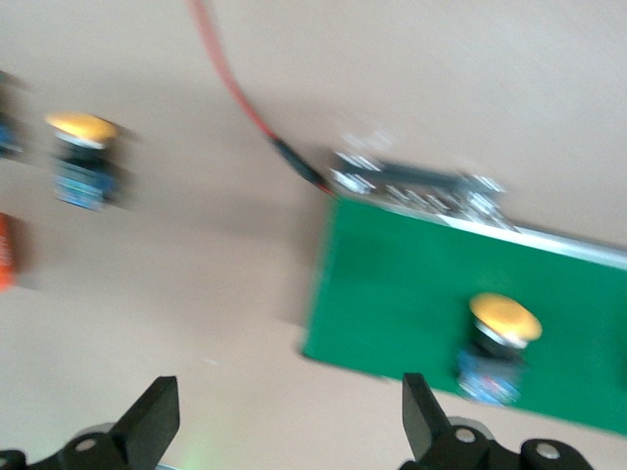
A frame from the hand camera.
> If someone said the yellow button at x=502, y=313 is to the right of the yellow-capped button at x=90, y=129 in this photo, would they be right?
yes
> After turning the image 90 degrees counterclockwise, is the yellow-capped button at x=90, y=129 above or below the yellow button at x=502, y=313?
below
